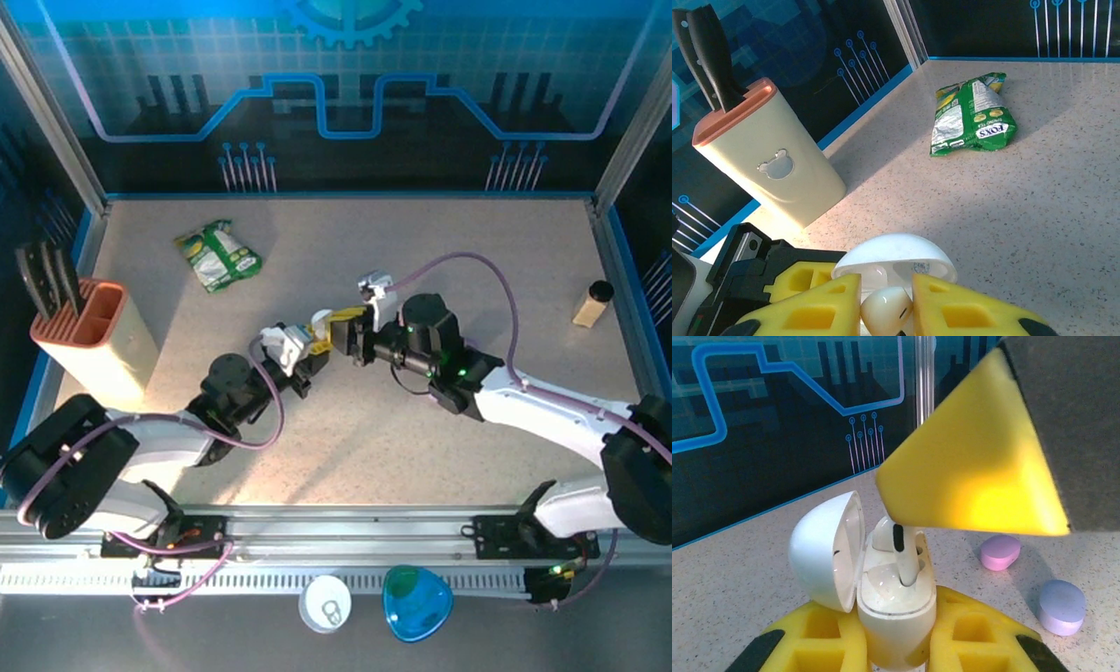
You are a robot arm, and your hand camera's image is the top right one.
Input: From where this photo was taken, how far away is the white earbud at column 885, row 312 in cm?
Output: 8.7
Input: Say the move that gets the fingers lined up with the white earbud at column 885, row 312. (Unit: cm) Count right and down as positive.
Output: 0.0, 0.2
